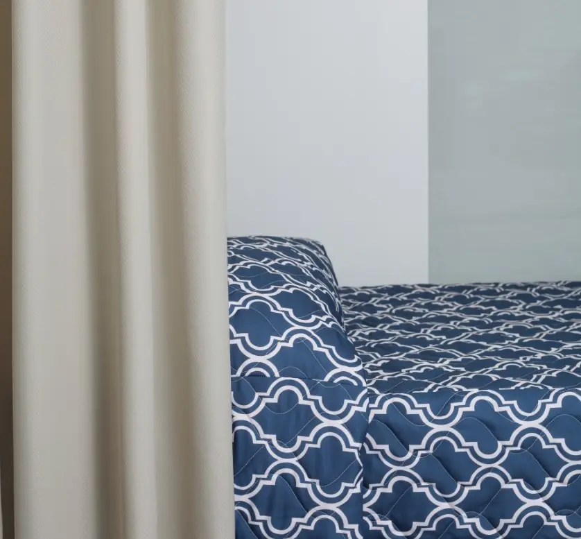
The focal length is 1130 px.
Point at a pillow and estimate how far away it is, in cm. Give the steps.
Location: (286, 312)
Endpoints: (247, 237), (324, 380)
Apparent size = √((324 - 247)² + (380 - 237)²) = 162 px
Real size ≈ 33.0 cm
Depth = focal length · real size / apparent size = 1130 · 33.0 / 162 = 230.2 cm
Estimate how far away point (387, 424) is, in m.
2.23
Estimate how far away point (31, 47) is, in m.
1.87
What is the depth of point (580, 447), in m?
2.22
